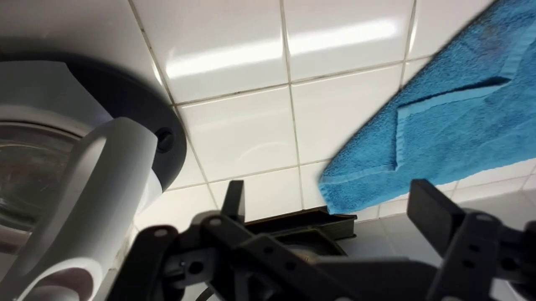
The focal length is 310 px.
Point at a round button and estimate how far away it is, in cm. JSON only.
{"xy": [165, 140], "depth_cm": 27.7}
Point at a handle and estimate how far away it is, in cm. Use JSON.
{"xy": [106, 184], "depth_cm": 17.3}
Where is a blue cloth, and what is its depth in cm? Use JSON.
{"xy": [452, 125], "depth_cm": 34.0}
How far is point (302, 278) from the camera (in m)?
0.08
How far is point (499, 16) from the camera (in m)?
0.26
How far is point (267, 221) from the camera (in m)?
0.43
